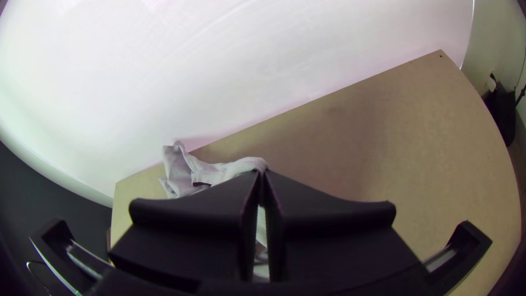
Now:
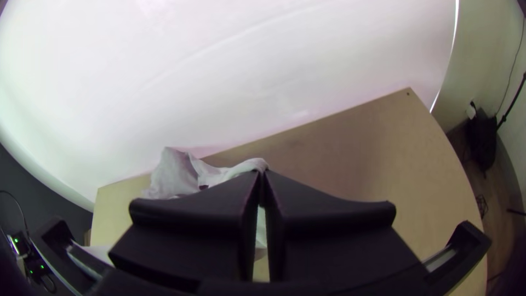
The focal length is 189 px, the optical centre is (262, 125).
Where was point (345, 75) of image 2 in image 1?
[379, 34]
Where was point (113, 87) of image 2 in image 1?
[120, 66]
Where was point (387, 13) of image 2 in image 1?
out of view
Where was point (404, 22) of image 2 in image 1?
out of view
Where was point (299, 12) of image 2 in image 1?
out of view
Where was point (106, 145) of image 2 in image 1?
[119, 134]
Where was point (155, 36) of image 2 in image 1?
out of view
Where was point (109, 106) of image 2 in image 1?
[118, 88]
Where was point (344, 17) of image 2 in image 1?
out of view
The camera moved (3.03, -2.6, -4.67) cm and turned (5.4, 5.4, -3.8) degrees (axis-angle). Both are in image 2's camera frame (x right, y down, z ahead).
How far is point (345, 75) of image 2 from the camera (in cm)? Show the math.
Match in image 1: (379, 34)
Lens distortion: too large to triangulate
Depth ≈ 35.5 cm
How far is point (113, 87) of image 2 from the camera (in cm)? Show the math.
Match in image 1: (120, 66)
Lens distortion: too large to triangulate
Depth ≈ 29.5 cm
